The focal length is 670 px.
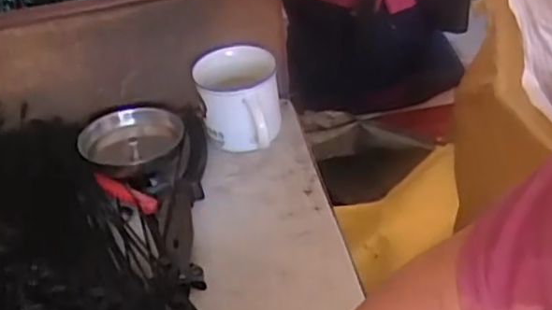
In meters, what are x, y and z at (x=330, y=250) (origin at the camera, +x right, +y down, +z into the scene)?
(0.035, 0.061, 0.438)

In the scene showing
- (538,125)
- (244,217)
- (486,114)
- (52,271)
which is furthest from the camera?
(486,114)

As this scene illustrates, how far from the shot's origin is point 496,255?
289mm

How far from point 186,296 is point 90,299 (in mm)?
57

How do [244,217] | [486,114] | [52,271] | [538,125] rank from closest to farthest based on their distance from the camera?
1. [52,271]
2. [244,217]
3. [538,125]
4. [486,114]

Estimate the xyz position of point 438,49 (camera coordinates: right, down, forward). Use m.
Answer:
(0.233, -0.151, 0.948)

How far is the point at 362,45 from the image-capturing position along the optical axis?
2.897ft

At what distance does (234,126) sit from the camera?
0.513 meters

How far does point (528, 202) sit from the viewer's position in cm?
28.2

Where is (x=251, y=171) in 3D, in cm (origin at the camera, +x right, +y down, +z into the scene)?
(-1.9, 1.2, 51.2)

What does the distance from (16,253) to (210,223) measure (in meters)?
0.131

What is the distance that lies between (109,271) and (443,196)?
0.365 metres

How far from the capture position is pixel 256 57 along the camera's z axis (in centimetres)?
52.3

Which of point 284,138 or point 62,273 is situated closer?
point 62,273

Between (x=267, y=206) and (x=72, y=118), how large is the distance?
19.0cm

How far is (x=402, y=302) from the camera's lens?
31.3cm

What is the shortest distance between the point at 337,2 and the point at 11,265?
554 millimetres

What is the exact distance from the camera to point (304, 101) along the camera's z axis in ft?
2.970

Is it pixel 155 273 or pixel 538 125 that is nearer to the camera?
pixel 155 273

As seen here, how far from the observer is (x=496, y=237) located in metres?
0.291

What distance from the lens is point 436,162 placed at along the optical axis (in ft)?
2.319

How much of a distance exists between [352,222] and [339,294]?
26.3 cm

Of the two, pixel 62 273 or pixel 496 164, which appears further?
pixel 496 164
